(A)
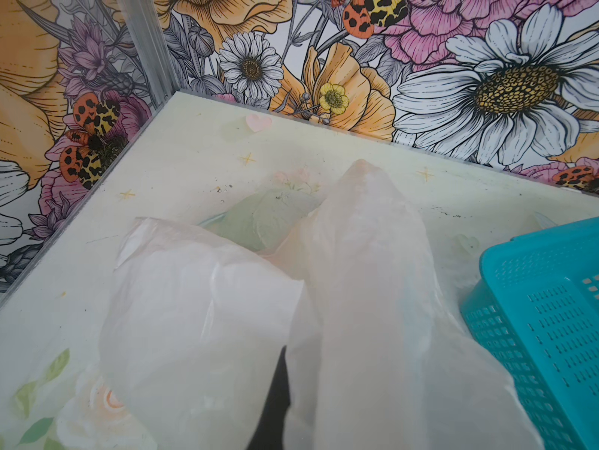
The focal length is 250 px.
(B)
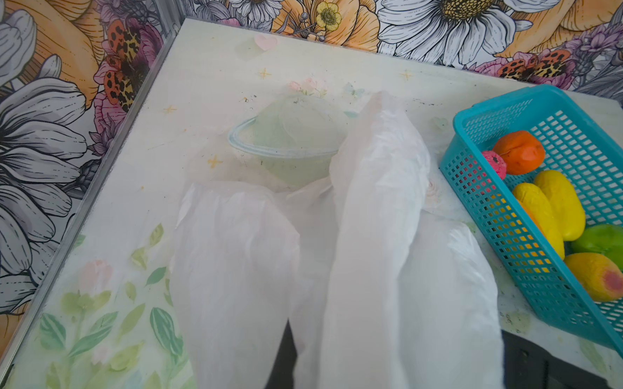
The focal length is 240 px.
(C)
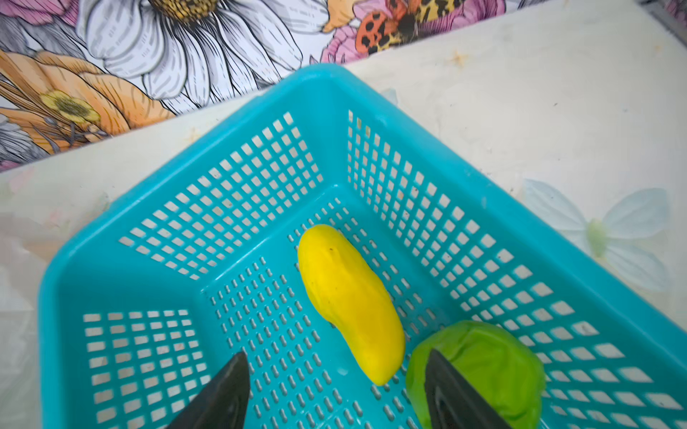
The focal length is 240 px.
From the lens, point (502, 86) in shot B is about 58.7 centimetres away.
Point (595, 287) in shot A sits 36.8 centimetres from the camera.
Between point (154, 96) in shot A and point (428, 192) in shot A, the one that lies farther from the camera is point (154, 96) in shot A.
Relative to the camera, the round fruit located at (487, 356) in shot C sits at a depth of 13.6 centimetres.
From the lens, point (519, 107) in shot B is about 44.5 centimetres away.
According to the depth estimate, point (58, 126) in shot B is 32.5 centimetres from the camera.
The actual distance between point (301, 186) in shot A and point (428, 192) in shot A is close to 22.6 centimetres.
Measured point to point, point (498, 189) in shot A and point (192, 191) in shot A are 54.7 centimetres apart.
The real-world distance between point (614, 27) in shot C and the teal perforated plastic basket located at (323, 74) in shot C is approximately 34.6 centimetres.
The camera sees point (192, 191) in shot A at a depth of 40.7 centimetres.
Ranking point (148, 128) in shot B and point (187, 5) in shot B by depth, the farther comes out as point (187, 5) in shot B.
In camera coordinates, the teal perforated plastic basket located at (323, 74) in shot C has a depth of 18.3 centimetres.
